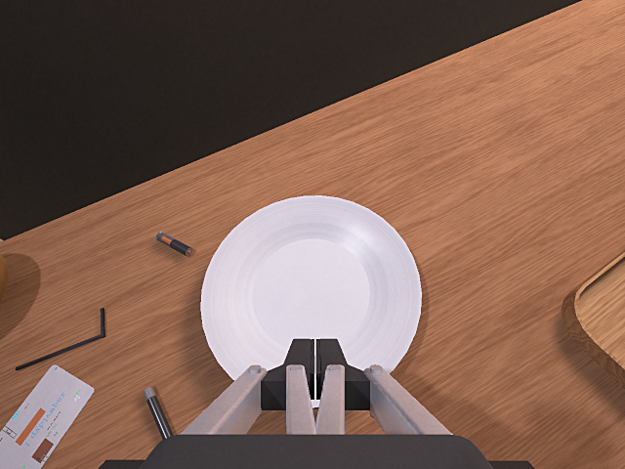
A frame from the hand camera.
Is the point at (373, 157) or the card at (42, 420) the nearer one?
The card at (42, 420).

What's the camera depth reading for the plate at (311, 286)? Report lengths in cm.
30.0 cm.

Estimate the camera's range to the battery at (174, 243). Report lengths in cm.
33.1 cm.

is the hex key at (70, 347) closer than 10 cm to the camera
Return a boolean.
False

How far are the card at (42, 420) and the point at (457, 48) from each other? Report lengths in cm.
109.9 cm.

Seen from the camera, which is farther off, the point at (452, 98) or the point at (103, 382)?
The point at (452, 98).

How far away does the pen at (157, 412) sit from the point where this was shot? Report lengths in cm.
25.2 cm.

Say the depth of the point at (620, 175). Report lengths in cm.
33.9 cm.

